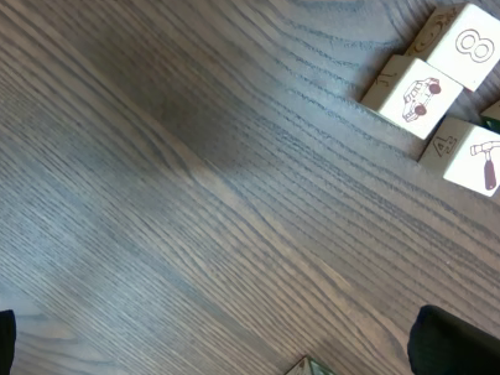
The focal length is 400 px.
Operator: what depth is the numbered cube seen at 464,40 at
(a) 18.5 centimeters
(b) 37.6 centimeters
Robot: a
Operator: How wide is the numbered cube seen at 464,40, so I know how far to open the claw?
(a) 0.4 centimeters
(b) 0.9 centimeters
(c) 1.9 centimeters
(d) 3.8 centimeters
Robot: d
